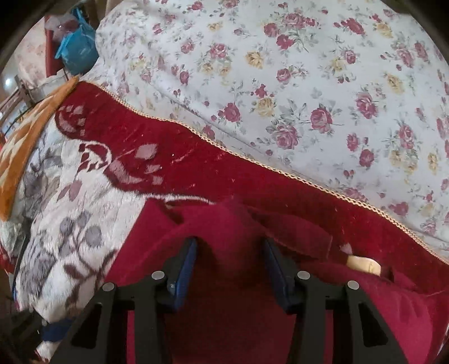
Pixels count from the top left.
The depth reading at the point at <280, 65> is 144 millimeters.
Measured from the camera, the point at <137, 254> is 115 millimeters away.
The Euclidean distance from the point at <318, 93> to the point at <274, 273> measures 177 millimeters.
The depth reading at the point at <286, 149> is 190 millimeters.
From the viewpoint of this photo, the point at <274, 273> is 86 millimeters away.
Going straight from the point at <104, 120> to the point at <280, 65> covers 323 millimeters.
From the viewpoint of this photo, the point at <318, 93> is 139 millimeters away.
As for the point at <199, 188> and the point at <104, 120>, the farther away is the point at <104, 120>.
